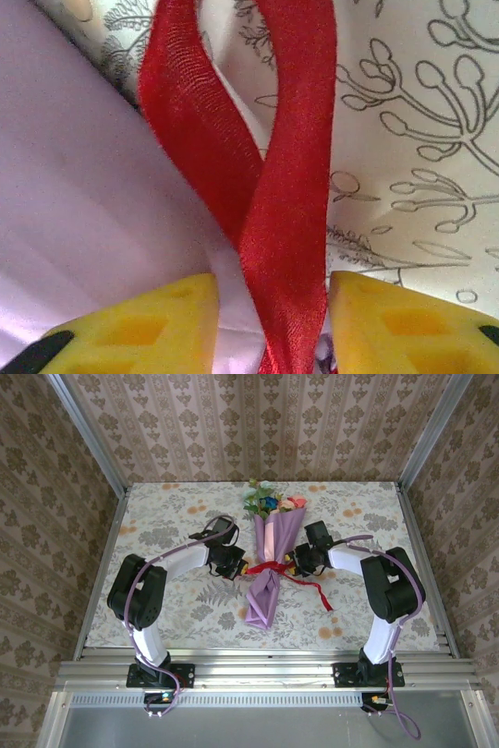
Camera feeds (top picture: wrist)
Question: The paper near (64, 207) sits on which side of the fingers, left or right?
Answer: left

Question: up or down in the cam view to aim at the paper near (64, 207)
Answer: up

